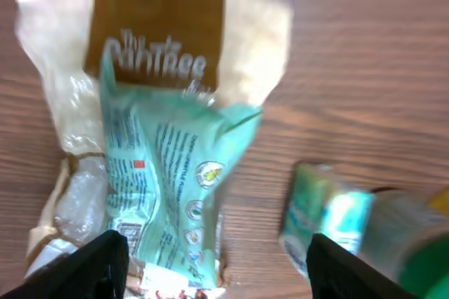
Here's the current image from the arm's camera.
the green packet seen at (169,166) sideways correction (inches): 0.7 left
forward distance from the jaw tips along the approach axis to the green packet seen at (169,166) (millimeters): 30
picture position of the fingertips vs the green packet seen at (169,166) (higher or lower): lower
